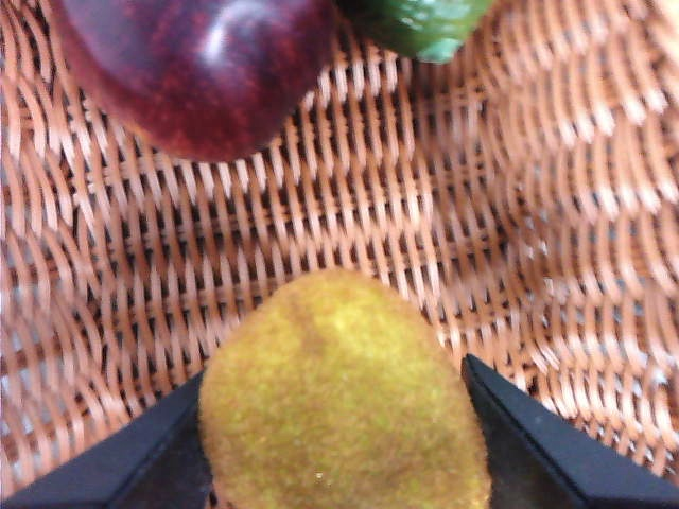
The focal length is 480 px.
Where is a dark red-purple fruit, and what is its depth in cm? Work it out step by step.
Pixel: (203, 64)
Opposite edges: (76, 81), (316, 81)
Span in pixels = 316 − 76 = 240 px
Actual span ≈ 5.3 cm
Distance = focal length × actual span / span in pixels = 480 × 5.3 / 240 = 10.6 cm
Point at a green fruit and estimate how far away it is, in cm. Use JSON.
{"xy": [420, 21], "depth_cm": 11.5}
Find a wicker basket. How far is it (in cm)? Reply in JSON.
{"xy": [424, 211], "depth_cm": 15.1}
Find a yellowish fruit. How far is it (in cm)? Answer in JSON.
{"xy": [340, 402], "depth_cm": 8.1}
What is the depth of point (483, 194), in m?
0.152
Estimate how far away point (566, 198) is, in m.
0.128
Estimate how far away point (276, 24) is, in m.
0.100
